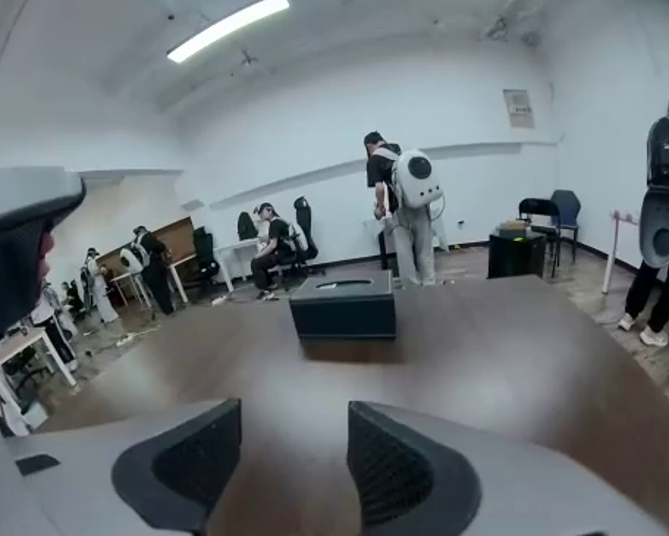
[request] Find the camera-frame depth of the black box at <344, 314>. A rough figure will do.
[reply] 0.4 m
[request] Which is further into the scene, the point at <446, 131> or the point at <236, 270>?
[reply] The point at <236, 270>
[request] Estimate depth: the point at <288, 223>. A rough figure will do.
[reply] 3.1 m
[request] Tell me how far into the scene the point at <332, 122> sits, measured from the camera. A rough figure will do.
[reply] 3.2 m
